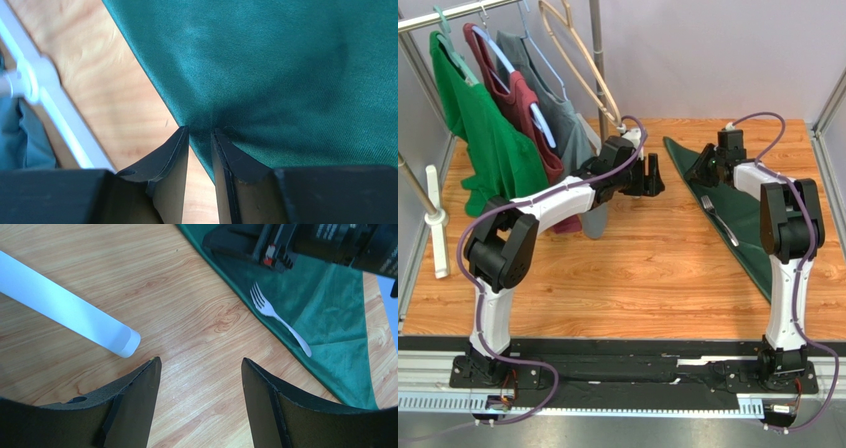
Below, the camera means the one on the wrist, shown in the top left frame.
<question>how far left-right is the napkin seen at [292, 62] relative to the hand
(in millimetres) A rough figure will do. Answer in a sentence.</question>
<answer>The sideways correction needed to align the end effector with the napkin seen at [292, 62] is 48 mm to the right.</answer>
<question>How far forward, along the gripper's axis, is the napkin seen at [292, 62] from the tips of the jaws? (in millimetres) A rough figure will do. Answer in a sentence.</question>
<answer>Ignoring sideways offset, the napkin seen at [292, 62] is ahead of the fingertips along the gripper's pointing direction by 6 mm.</answer>
